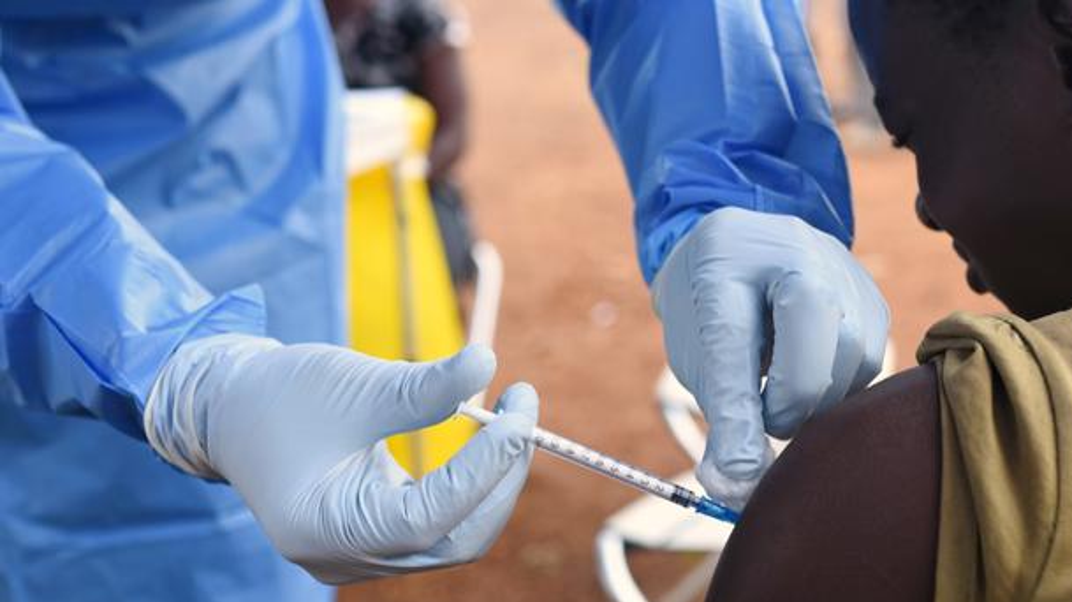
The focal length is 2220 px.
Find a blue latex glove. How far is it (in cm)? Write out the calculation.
Position in the image: (342, 451)
Edges: (148, 402), (518, 493)
Apparent size = sqrt((518 - 148)^2 + (493 - 402)^2) = 381 px
Actual size ≈ 16.7 cm
Depth = focal length * actual size / apparent size = 2220 * 16.7 / 381 = 97.3 cm
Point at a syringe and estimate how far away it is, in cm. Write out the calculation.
Position in the image: (613, 467)
Edges: (458, 407), (736, 520)
Apparent size = sqrt((736 - 458)^2 + (520 - 407)^2) = 300 px
Actual size ≈ 13.3 cm
Depth = focal length * actual size / apparent size = 2220 * 13.3 / 300 = 98.4 cm
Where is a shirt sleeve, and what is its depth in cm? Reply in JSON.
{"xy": [990, 493], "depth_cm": 81.6}
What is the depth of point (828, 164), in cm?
117.0
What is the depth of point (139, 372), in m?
1.039
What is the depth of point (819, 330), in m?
0.970
